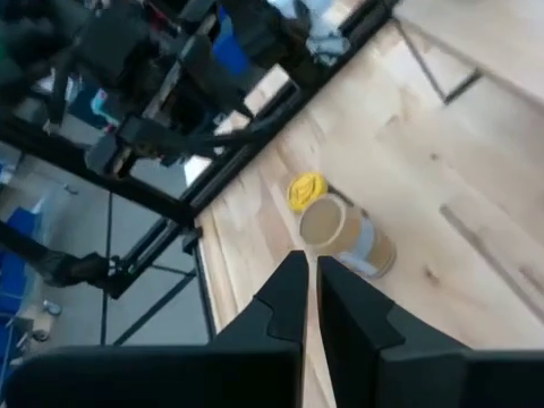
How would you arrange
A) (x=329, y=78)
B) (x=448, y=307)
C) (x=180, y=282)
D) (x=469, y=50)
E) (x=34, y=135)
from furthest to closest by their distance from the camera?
(x=180, y=282)
(x=329, y=78)
(x=34, y=135)
(x=448, y=307)
(x=469, y=50)

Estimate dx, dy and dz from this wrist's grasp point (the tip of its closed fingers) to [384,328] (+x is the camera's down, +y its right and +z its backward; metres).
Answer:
(0.002, 0.007, 0.046)

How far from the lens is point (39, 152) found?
571 millimetres

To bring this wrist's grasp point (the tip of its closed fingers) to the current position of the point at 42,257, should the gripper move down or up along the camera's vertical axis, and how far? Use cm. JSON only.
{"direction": "down", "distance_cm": 9.0}

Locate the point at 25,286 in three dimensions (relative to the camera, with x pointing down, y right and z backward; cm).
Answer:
(80.7, -241.9, -360.0)

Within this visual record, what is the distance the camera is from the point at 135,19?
28.2 centimetres

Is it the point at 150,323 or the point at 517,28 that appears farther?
the point at 150,323

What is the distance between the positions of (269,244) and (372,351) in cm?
51.2

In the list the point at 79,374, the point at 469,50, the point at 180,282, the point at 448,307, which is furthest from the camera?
the point at 180,282

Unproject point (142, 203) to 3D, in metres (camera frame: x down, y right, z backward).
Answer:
(-0.001, -0.244, -0.693)

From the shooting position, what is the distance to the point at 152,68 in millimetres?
310

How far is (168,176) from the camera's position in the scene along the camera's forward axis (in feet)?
9.334

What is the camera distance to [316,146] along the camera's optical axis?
1.936ft

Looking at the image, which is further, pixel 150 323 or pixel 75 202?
pixel 75 202

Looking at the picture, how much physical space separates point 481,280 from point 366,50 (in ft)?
1.373

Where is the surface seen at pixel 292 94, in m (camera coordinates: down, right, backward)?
(-0.201, 0.039, -0.679)

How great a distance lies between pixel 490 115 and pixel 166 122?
35.1cm

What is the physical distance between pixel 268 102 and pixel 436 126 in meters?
0.347

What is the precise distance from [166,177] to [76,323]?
4.882ft

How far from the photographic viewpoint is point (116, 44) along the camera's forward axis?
286 mm

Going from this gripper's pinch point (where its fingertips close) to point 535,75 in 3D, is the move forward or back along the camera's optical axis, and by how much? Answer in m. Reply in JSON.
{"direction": "forward", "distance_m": 0.131}

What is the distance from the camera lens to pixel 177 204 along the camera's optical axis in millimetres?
731

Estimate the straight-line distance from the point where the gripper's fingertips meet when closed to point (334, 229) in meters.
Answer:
0.248

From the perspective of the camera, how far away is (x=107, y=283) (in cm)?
80.5

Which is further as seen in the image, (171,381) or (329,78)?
(329,78)

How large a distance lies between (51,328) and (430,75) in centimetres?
393.9

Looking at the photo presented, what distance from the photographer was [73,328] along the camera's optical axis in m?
3.083
